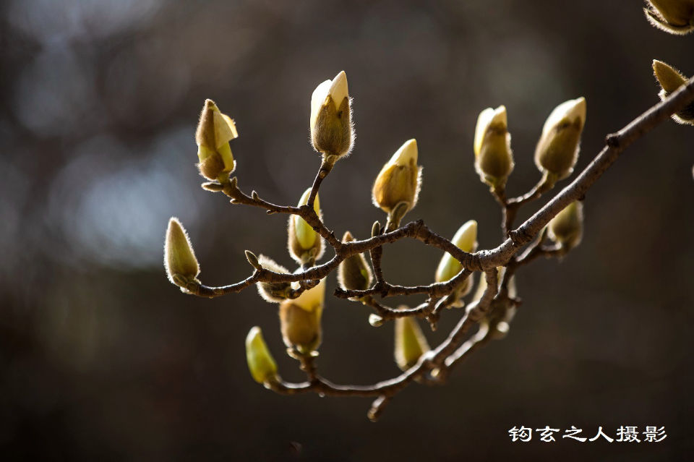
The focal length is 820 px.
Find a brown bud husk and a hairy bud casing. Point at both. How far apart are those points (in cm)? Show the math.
Brown bud husk: pixel (215, 143), depth ≈ 33.8 cm
Hairy bud casing: pixel (332, 118), depth ≈ 34.9 cm
Gap across the image ≈ 4.9 cm
Depth gap = 34.9 - 33.8 = 1.1 cm
Straight-line distance = √(gap across the image² + depth gap²) = √(4.9² + 1.1²) = 5.0 cm
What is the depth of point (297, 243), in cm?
38.1
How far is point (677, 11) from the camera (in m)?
0.327
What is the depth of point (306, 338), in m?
0.424
